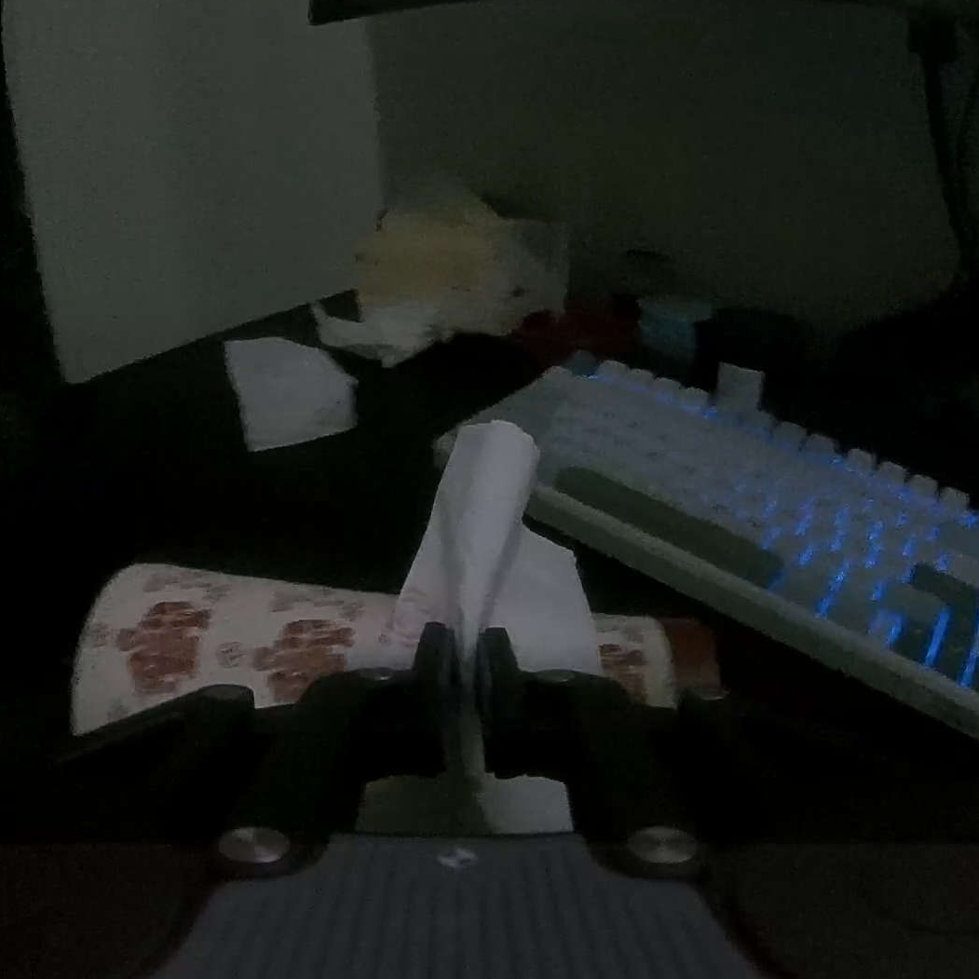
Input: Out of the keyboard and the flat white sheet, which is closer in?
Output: The keyboard is nearer.
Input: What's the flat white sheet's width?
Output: roughly 0.08 m
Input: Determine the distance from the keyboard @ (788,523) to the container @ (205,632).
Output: Roughly 0.26 m in a straight line.
